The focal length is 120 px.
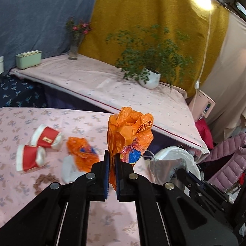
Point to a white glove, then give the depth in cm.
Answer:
(69,168), 23.9 cm

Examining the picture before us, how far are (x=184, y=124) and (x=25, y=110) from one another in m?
0.82

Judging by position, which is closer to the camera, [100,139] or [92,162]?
[92,162]

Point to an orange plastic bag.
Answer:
(129, 134)

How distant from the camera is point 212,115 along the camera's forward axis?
1.03 meters

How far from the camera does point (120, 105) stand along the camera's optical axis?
0.53 m

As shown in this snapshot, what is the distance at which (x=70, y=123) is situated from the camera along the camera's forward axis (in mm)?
404

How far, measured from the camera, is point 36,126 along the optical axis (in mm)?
334

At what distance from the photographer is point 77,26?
27.30 inches

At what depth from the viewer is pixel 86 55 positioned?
1063mm

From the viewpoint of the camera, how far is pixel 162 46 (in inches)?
25.31

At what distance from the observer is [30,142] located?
28.0 centimetres

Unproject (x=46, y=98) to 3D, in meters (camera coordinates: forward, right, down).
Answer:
(0.729, -0.577, -0.191)

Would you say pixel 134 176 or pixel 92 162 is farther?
pixel 92 162

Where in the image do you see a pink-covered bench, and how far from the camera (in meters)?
(111, 89), 0.639 meters

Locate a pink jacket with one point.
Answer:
(232, 159)

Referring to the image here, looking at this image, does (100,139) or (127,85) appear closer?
(100,139)

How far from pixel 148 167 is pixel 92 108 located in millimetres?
381

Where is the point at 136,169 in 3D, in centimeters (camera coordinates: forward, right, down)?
(34.9, 4.5, 14.7)

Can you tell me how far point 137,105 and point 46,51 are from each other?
3.258 feet

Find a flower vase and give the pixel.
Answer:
[74, 47]

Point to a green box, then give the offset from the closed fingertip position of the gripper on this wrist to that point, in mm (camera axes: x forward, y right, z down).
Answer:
[28,58], offset (384, -634, -492)

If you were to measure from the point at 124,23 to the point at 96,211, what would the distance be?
1.20 meters
